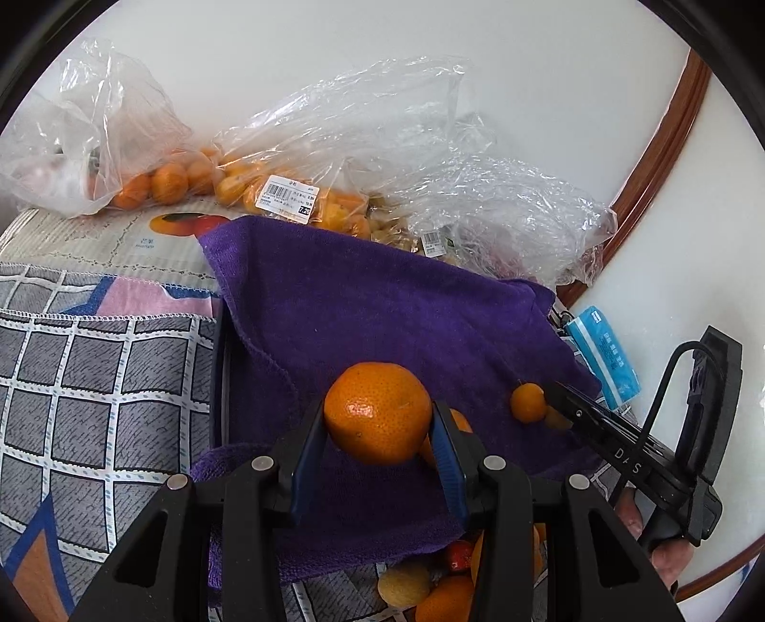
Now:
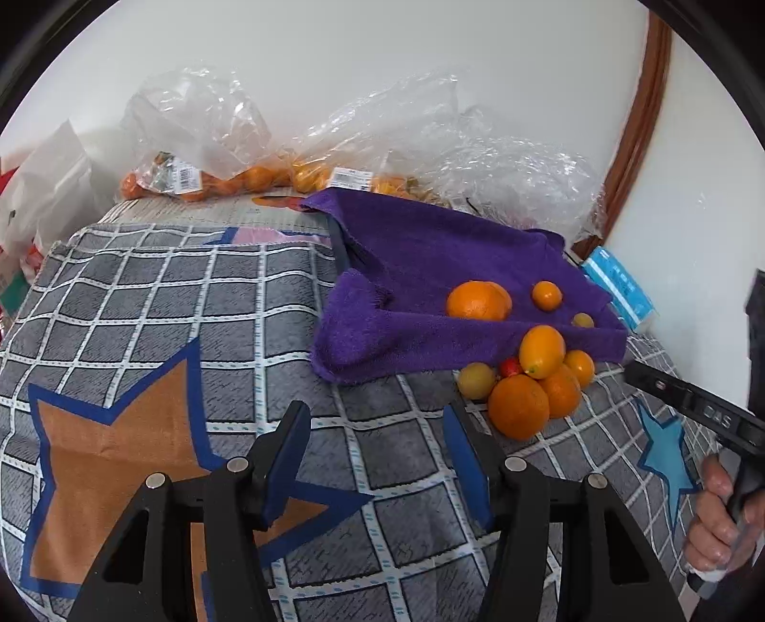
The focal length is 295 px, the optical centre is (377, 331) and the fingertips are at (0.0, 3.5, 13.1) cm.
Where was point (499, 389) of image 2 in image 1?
[434, 600]
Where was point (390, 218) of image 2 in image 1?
[329, 267]
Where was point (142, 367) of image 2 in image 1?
out of view
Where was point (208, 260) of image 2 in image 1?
[64, 346]
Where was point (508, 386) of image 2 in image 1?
[445, 597]
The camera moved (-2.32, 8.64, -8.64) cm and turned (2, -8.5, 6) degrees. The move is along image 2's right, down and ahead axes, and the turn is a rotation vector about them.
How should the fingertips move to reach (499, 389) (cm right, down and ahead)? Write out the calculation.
Match in image 1: (434, 600)
Lens distortion: too large to triangulate
Depth by eye: about 16.1 cm
Right of the camera: about 7.2 cm
Down from the camera: about 3.4 cm
Offset = (right, down, depth) - fingertips = (7.2, 3.4, 16.1) - (0.0, 3.5, 13.1) = (7.2, -0.1, 3.0) cm
Would closing now pinch that exact spot? no
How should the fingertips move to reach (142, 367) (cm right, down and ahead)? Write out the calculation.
Match in image 1: out of view, so can't triangulate
Depth by eye: about 12.3 cm
Right of the camera: about -12.9 cm
Down from the camera: about 2.0 cm
Offset = (right, down, depth) - fingertips = (-12.9, 2.0, 12.3) - (0.0, 3.5, 13.1) = (-12.9, -1.5, -0.8) cm
Would closing now pinch that exact spot? no
